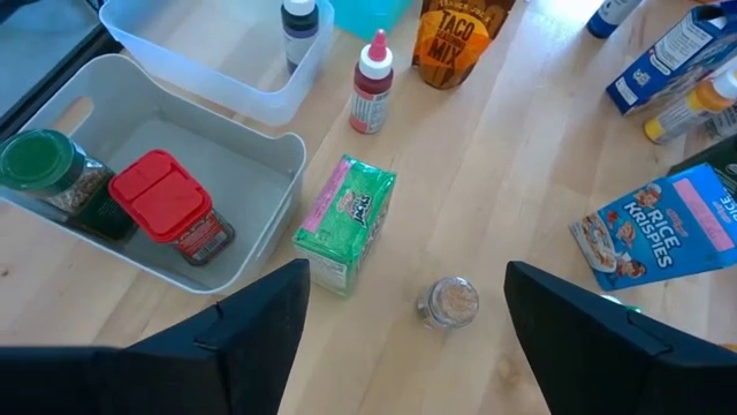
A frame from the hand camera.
How do I reposition the tool tip sideways and up or down so it's aimed at the red-capped bottle, in meters? Answer in JSON. Positive means right and down. Answer: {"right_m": -0.009, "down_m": -0.057}
Looking at the image, does the green-lidded jar at (50, 171) sit to the right of the end effector? Answer in JSON. Answer: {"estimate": false}
Need to align with the taco-mix pouch at (462, 23): what's my horizontal and vertical correction, in meters? Answer in JSON. Positive means right and down. Answer: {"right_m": 0.075, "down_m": -0.103}
I need to line up with the red-lidded jar at (157, 191). How far sideways, in meters? Answer in JSON. Use signs: + is right. Answer: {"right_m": -0.161}
